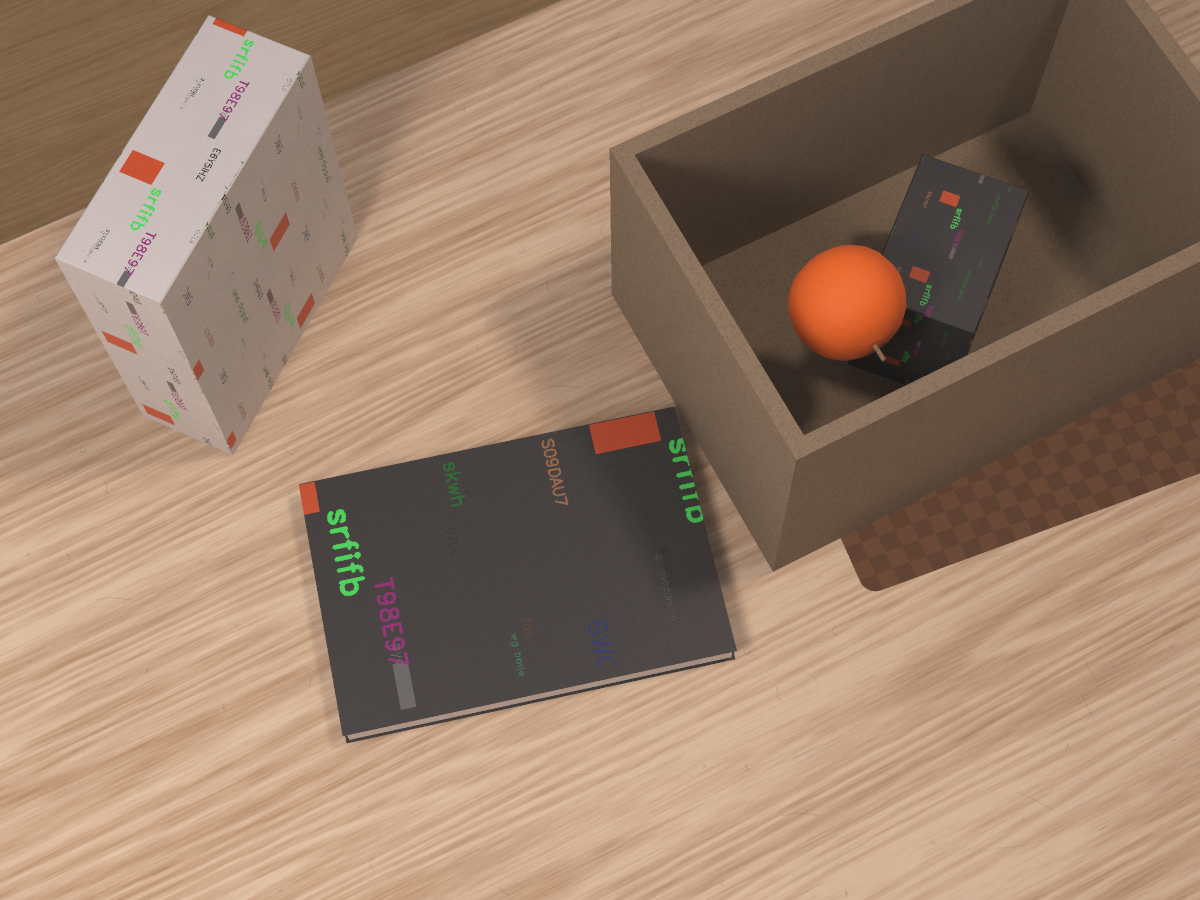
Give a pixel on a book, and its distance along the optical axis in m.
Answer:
(513, 574), 1.129 m

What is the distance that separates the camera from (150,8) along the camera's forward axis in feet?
7.896

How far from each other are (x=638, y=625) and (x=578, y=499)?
0.082 metres

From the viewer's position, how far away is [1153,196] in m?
1.157

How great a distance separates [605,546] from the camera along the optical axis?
1.135 metres

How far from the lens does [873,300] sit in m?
1.048

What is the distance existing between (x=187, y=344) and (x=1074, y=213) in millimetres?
545

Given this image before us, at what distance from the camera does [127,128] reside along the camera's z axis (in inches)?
92.27

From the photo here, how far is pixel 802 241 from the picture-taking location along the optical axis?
1223 millimetres

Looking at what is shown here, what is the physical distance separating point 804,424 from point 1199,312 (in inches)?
9.07

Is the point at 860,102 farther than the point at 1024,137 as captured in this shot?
No

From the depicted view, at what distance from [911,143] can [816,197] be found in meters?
0.066

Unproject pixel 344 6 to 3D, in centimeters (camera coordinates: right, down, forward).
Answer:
(-30.6, -53.1, 240.5)

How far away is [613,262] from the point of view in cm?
117.1

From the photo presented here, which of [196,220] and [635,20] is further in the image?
[635,20]

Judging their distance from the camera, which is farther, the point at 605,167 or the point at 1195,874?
the point at 605,167

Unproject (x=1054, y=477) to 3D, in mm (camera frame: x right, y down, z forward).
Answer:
(264, 16, 1166)

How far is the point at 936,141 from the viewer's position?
1.226m
